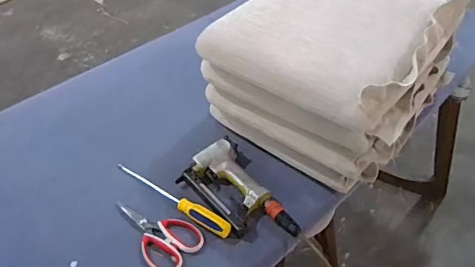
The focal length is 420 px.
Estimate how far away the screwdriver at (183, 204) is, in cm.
80.8
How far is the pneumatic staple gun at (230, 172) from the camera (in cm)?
78.3
